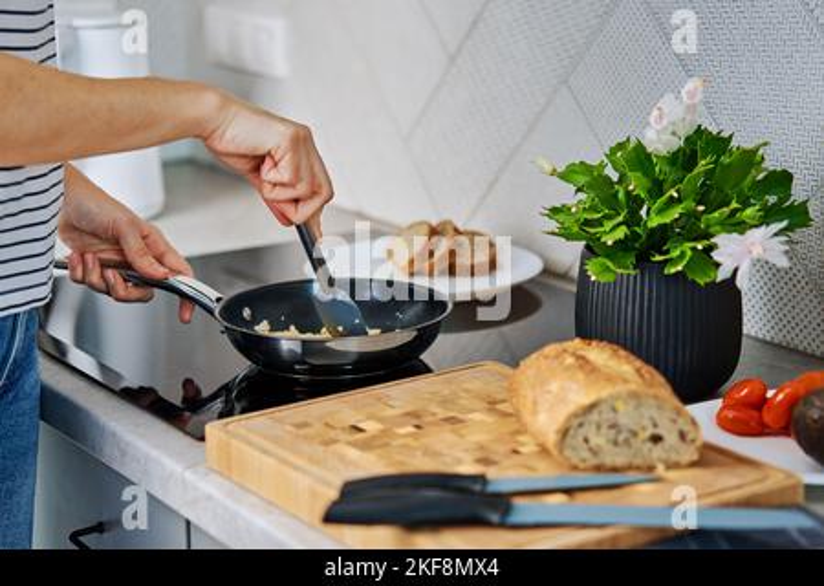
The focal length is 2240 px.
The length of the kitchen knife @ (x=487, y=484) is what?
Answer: About 0.24 metres, I think.
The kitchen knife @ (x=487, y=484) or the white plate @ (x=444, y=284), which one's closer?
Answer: The kitchen knife is nearer the lens.
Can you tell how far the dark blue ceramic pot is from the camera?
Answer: The depth is 1.98 metres.
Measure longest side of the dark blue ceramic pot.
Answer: Estimated 0.15 metres.
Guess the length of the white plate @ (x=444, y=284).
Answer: Roughly 0.25 metres at its longest.
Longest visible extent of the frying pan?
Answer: It's 0.37 metres long.
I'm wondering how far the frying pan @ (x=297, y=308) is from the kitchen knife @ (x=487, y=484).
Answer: I'd say 0.53 metres.
